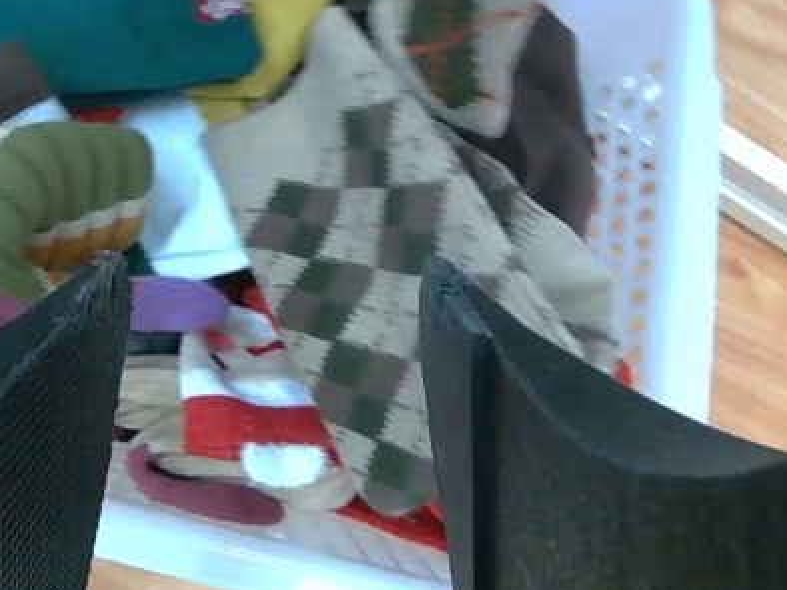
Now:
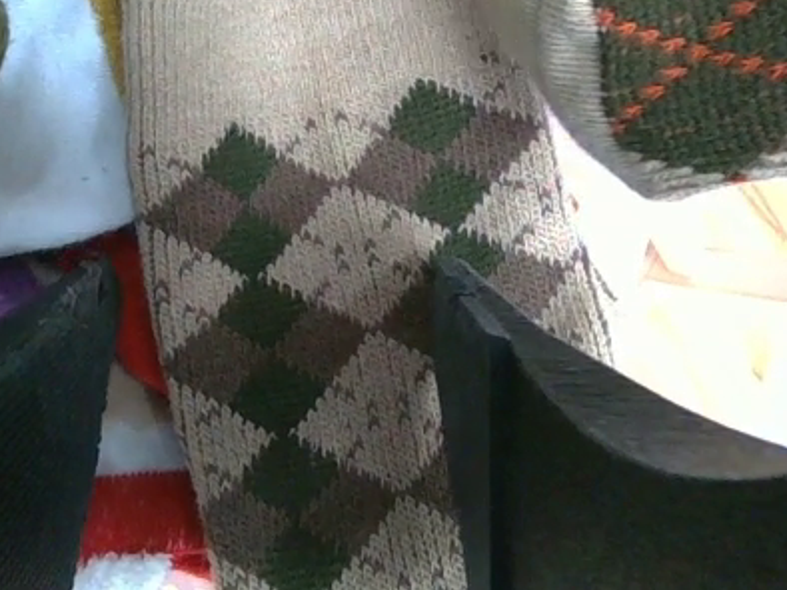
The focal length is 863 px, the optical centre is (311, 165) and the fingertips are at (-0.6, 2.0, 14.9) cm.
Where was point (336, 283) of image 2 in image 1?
[355, 247]
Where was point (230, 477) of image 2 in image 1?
[316, 373]
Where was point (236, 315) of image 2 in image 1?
[304, 282]
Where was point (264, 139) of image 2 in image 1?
[300, 181]
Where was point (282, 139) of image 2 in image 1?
[311, 176]
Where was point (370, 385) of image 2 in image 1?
[382, 300]
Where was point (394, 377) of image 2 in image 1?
[396, 292]
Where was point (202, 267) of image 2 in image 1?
[280, 260]
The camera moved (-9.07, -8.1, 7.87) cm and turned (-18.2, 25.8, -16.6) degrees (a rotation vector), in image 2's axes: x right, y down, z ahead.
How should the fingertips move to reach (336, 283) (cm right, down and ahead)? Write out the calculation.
In image 1: (355, 247)
Lens distortion: small
Corrected for the turn = (355, 247) rotated by (18.2, -25.8, 16.6) degrees = (-40, -88)
Shift in x = -40 - 336 = -376 px
Pixels from centre = -40 - 311 = -351 px
Depth = (focal length · move right - pixels from centre · move ahead) / shift = (863 · (-9.07) - (-351) · 7.87) / (-376) = (-7827.41 - (-2762.37)) / (-376) = -5065.04 / (-376) = 13.5 cm
Right of the camera = (x - centre x) · depth / focal length = (336 - 311) · 13.5 / 863 = 0.4 cm
Down from the camera = (y - centre y) · depth / focal length = (283 - 165) · 13.5 / 863 = 1.8 cm
Offset = (right, down, depth) - fingertips = (0.4, 1.8, 13.5) - (-0.6, 2.0, 14.9) = (1.0, -0.2, -1.4) cm
Between the fingers? maybe
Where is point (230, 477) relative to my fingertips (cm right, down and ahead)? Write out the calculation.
In image 1: (316, 373)
Lens distortion: small
Corrected for the turn = (316, 373) rotated by (18.2, -25.8, 16.6) degrees = (-119, 33)
Shift in y = 33 - 477 = -444 px
Pixels from centre = 33 - 165 = -132 px
Depth = (focal length · move down - pixels from centre · move ahead) / shift = (863 · (-8.1) - (-132) · 7.87) / (-444) = (-6990.3 - (-1038.84)) / (-444) = -5951.46 / (-444) = 13.4 cm
Right of the camera = (x - centre x) · depth / focal length = (230 - 311) · 13.4 / 863 = -1.3 cm
Down from the camera = (y - centre y) · depth / focal length = (477 - 165) · 13.4 / 863 = 4.8 cm
Offset = (right, down, depth) - fingertips = (-1.3, 4.8, 13.4) - (-0.6, 2.0, 14.9) = (-0.7, 2.8, -1.5) cm
Between the fingers? maybe
